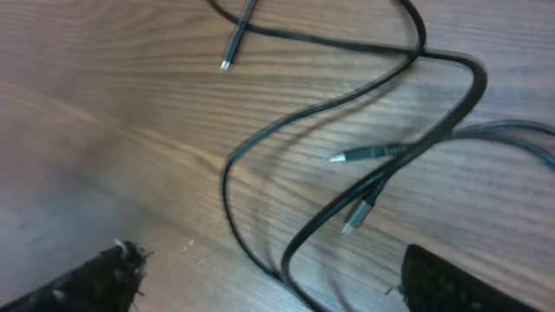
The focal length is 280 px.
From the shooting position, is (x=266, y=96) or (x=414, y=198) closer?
(x=414, y=198)

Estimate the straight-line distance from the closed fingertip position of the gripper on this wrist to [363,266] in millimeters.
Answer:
136

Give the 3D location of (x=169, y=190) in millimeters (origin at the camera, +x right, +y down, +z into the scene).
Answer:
(-101, 34, 268)

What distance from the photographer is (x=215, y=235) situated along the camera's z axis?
0.250 meters

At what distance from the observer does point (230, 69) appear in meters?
0.245

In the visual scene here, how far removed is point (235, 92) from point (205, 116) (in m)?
0.037

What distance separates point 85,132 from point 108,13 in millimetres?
131

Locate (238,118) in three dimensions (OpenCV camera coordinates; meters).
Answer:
(-0.031, -0.031, 0.242)

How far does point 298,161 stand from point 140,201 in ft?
0.555

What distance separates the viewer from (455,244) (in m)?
0.184

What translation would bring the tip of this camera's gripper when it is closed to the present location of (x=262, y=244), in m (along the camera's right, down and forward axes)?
(-0.010, 0.040, 0.139)

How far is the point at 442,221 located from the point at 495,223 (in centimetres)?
2.9

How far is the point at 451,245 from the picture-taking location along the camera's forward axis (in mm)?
185

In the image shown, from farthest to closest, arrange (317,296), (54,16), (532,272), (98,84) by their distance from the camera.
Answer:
(54,16), (98,84), (317,296), (532,272)

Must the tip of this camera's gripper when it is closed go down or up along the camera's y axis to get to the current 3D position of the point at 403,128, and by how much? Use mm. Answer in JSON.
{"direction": "up", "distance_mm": 53}

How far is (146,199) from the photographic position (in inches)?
10.95

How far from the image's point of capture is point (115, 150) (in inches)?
11.58

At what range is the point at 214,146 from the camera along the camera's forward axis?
0.250 meters

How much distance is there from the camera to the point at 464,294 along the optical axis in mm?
65

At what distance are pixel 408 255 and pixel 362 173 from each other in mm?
117

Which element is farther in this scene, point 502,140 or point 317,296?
point 317,296

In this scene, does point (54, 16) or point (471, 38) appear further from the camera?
point (54, 16)

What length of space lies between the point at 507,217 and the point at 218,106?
0.737ft

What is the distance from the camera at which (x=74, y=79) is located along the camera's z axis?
1.044ft

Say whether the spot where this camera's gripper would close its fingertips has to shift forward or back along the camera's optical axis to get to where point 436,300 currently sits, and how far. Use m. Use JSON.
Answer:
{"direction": "back", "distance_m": 0.018}

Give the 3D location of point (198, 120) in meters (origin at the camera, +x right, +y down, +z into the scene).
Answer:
(-0.070, -0.031, 0.257)

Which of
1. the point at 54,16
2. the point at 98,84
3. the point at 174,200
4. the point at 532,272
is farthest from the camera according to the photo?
the point at 54,16
